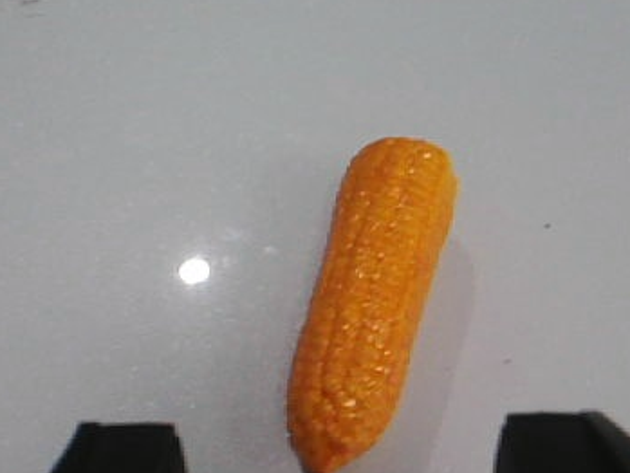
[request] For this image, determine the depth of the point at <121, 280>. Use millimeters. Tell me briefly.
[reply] 358 millimetres or so.
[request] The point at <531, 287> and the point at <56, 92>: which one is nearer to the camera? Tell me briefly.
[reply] Going with the point at <531, 287>.
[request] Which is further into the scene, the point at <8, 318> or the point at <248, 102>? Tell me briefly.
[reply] I'd go with the point at <248, 102>.
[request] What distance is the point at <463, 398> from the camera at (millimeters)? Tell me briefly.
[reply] It's about 326 millimetres away.
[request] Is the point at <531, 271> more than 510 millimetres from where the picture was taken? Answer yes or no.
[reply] no
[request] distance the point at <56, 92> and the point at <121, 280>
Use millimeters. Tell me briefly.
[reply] Just about 112 millimetres.
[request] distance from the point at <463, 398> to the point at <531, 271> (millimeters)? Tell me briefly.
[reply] I get 63 millimetres.
